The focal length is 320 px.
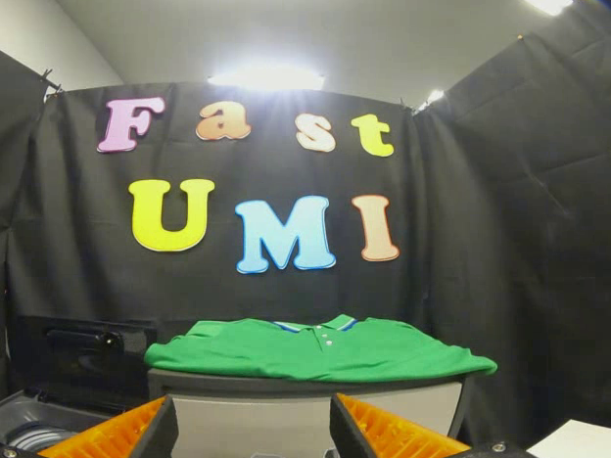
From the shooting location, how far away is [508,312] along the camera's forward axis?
2.784 ft

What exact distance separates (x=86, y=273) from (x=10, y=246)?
33.9 centimetres

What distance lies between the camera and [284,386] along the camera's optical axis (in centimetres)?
27.6

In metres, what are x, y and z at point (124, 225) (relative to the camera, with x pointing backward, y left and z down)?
(-1.038, 0.651, -0.030)

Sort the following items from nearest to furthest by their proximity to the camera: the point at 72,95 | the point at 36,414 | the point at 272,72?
the point at 36,414 < the point at 72,95 < the point at 272,72

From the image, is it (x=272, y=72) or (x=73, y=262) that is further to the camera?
(x=272, y=72)

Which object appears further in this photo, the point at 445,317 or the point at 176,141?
the point at 176,141

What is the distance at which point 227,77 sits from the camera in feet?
9.311

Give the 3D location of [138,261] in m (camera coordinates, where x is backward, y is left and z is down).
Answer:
(-1.019, 0.586, 0.122)

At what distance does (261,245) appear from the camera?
1.151 meters

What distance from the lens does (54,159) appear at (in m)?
0.961

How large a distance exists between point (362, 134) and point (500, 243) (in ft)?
2.608

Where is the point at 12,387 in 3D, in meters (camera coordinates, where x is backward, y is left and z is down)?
(-0.612, 0.997, 0.596)

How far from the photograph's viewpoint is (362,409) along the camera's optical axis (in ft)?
0.407

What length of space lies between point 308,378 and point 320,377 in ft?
0.040

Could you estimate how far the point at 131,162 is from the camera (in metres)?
1.113

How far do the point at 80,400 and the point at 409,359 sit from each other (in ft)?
2.131

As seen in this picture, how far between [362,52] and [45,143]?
2.679 metres

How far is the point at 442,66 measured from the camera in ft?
8.504

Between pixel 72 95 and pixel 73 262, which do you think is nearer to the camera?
pixel 73 262

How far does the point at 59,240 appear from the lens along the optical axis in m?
0.897

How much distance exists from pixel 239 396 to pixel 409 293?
3.360 feet

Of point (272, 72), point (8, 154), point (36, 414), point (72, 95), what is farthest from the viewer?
point (272, 72)
